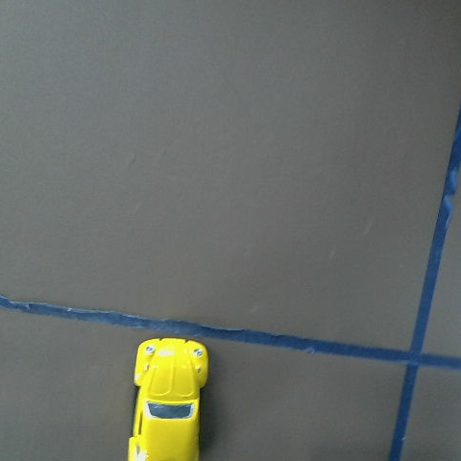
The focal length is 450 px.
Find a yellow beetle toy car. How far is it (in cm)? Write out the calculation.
Location: (172, 364)
Opposite edges: (138, 398), (199, 403)
Apparent size = sqrt((199 - 138)^2 + (403 - 398)^2) = 61 px
Actual size ≈ 4.0 cm
Depth = focal length * actual size / apparent size = 450 * 4.0 / 61 = 29.5 cm
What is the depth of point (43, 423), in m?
0.303
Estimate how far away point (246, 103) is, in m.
0.312
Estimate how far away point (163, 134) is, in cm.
30.3
